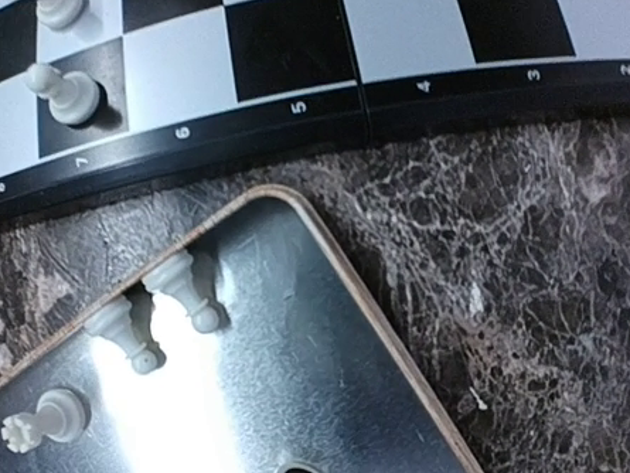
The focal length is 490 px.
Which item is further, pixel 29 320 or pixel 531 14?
pixel 29 320

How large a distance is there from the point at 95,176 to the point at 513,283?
123 millimetres

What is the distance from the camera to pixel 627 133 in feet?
0.43

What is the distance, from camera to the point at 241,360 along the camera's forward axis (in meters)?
0.14

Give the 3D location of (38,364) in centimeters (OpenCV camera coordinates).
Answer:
(-9.2, 4.1, 14.0)

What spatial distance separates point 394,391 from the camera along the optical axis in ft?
0.43

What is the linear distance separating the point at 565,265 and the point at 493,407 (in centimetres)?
4.7

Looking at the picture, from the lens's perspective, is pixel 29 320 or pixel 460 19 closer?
pixel 460 19

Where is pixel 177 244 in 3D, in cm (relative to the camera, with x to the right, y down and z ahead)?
(-3.6, 0.2, 12.4)

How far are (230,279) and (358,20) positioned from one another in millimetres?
81

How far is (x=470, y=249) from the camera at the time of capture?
5.26 inches

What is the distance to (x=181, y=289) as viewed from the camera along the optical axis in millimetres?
128

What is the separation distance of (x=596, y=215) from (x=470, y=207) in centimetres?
4.1

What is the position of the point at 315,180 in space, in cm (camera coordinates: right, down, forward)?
(0.0, -1.6, 13.8)

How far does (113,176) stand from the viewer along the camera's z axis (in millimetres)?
127

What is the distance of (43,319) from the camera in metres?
0.14

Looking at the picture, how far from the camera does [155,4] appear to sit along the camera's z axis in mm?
129

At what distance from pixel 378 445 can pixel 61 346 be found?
0.342ft

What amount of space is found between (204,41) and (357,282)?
78mm

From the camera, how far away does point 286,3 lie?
126mm
